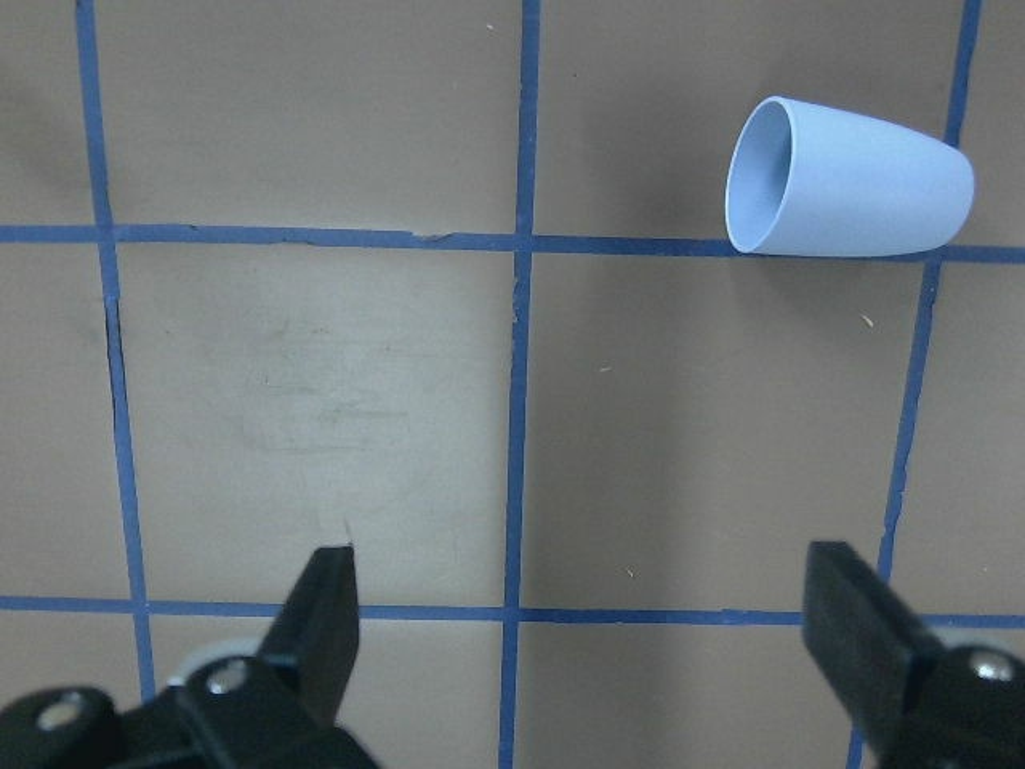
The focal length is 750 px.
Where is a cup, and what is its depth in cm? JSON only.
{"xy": [827, 183], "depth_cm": 34.7}
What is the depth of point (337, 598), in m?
0.130
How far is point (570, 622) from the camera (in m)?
0.486
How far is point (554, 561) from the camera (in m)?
0.476
